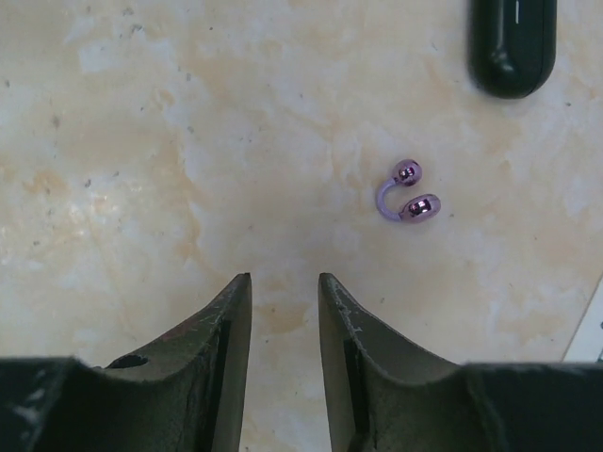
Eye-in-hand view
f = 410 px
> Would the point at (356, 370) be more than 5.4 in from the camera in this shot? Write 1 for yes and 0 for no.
0
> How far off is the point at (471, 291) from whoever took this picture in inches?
8.0 in
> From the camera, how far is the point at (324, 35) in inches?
7.3 in
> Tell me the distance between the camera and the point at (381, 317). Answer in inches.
7.6 in
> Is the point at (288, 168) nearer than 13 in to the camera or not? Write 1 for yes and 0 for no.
1
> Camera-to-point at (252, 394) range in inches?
7.1 in
